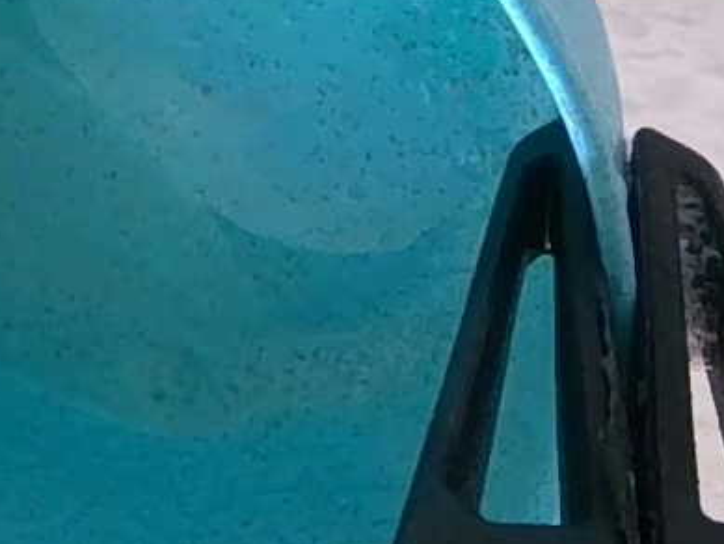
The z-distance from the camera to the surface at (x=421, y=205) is 17 cm.
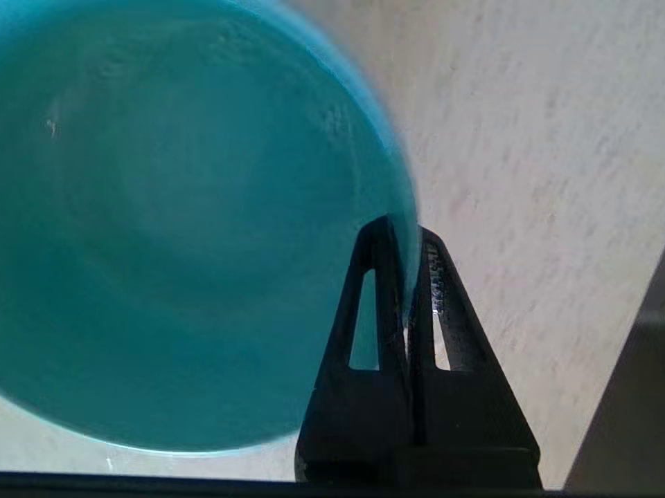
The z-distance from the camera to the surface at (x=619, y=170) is 16 cm.
